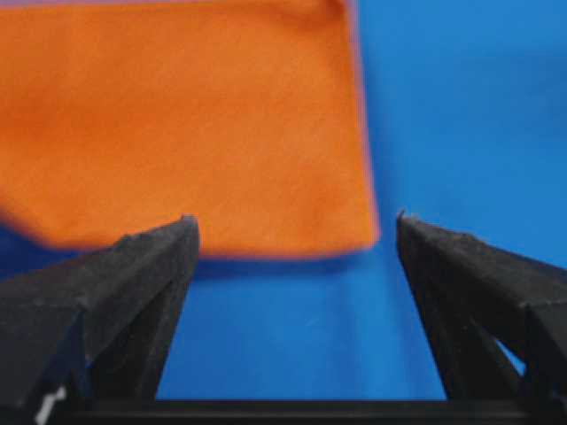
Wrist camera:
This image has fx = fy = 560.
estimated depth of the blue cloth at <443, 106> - 29.5 centimeters
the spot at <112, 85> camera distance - 28.9 centimeters
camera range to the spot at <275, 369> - 26.5 centimeters
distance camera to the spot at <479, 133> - 29.1 centimeters
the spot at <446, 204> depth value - 28.2 centimeters
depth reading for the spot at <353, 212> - 26.9 centimeters
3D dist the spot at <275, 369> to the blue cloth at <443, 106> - 16.0 centimeters
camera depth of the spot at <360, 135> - 28.4 centimeters
